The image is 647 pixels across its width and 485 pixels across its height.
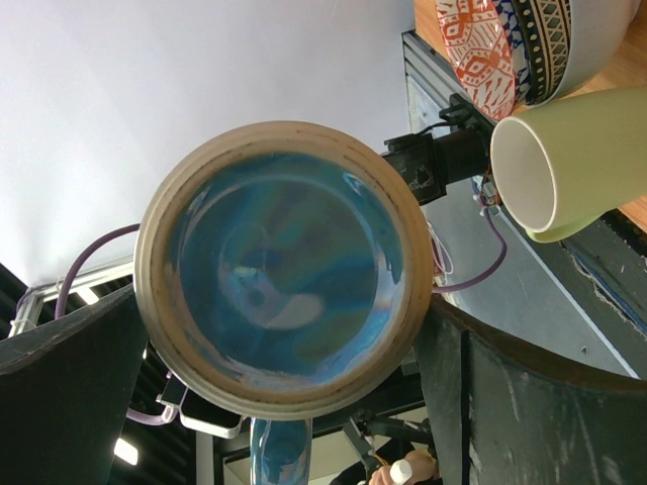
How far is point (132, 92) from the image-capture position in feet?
2.35

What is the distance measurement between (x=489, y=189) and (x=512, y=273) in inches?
4.93

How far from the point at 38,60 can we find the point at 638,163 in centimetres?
78.0

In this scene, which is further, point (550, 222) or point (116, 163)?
point (116, 163)

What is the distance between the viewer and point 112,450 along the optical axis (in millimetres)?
114

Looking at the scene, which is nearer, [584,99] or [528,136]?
[584,99]

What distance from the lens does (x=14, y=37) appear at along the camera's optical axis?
0.62 meters

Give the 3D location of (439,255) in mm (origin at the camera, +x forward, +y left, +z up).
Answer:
(953, -248, -27)

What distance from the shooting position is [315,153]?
11.7 centimetres

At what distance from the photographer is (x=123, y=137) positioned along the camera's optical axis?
77.1 centimetres

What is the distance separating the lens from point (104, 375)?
4.29 inches

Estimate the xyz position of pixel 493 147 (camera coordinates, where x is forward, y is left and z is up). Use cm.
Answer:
(32.8, -12.5, 7.1)

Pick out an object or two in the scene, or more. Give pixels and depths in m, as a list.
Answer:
- pale green mug (601, 153): 0.264 m

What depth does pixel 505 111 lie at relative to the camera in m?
0.32

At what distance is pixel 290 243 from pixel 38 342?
66 millimetres

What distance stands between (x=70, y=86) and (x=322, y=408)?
76.9 cm

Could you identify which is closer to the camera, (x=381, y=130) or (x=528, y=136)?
(x=528, y=136)

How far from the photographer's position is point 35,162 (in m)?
0.76
